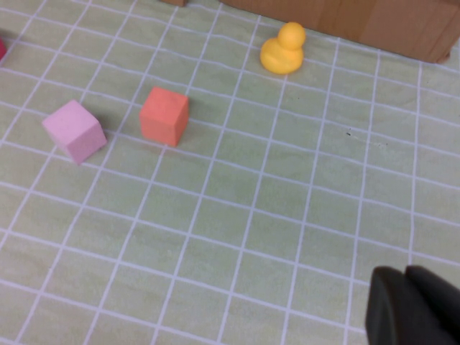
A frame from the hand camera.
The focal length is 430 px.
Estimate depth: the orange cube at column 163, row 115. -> In camera coordinates, the orange cube at column 163, row 115 has a depth of 39.4 cm.
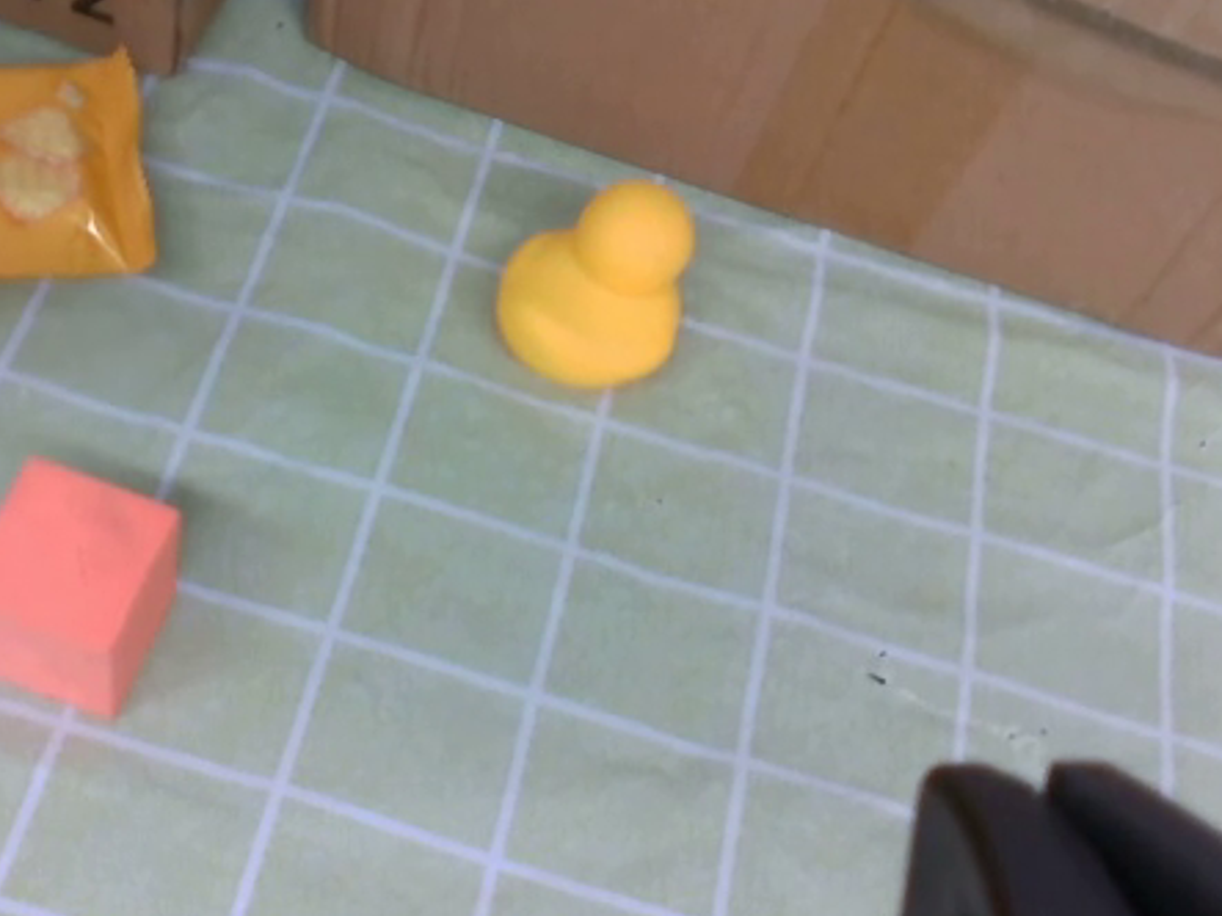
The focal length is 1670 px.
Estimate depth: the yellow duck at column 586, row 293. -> In camera coordinates, the yellow duck at column 586, row 293 has a depth of 41.1 cm.
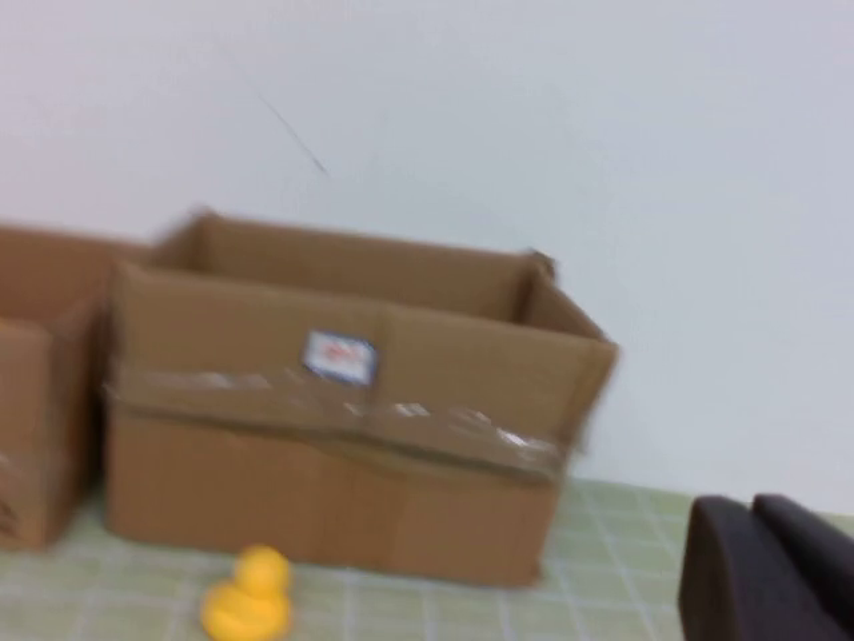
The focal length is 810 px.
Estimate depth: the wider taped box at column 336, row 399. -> In camera coordinates, the wider taped box at column 336, row 399 has a depth of 46.6 cm.
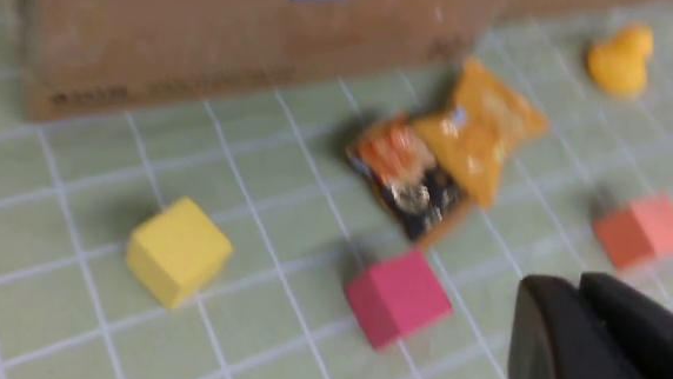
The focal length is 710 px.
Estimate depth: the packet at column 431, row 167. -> In camera coordinates, the packet at column 431, row 167 has a depth of 44.9 cm.
